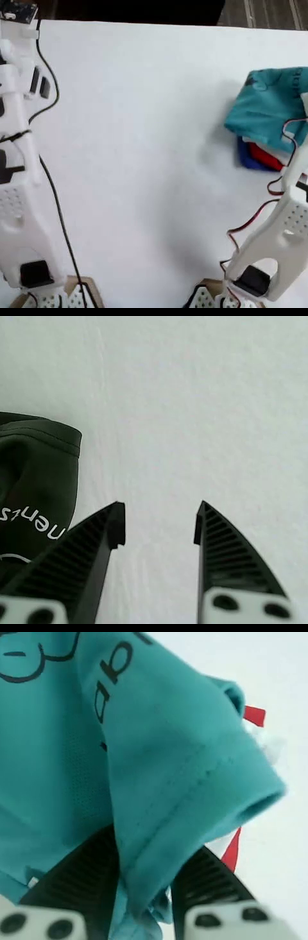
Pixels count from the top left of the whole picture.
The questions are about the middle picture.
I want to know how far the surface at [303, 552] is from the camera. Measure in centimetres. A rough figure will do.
23 centimetres
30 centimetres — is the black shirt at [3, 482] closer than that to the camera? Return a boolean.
true
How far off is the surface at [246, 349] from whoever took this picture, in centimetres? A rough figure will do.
22 centimetres
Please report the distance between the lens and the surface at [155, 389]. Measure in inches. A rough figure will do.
9 inches
